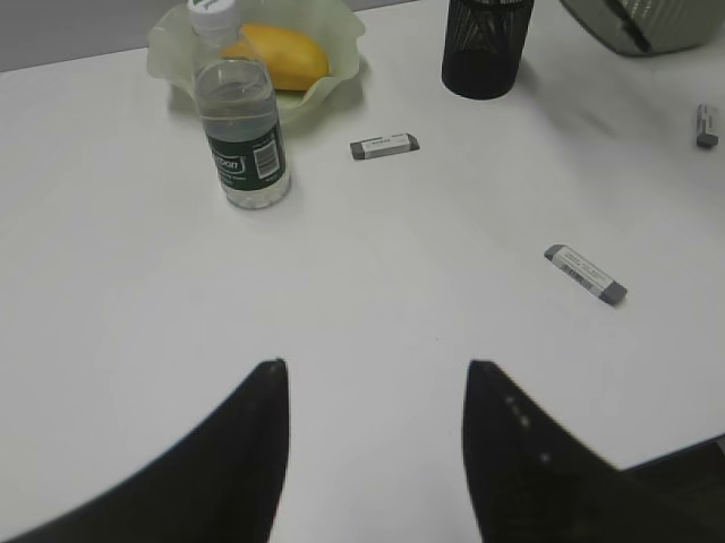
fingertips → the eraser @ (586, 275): 349 millimeters
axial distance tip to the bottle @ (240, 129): 321 millimeters
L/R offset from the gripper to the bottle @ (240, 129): left by 96 millimeters
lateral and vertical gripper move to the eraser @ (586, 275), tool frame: right by 165 millimeters, down by 94 millimeters
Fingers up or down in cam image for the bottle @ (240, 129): up
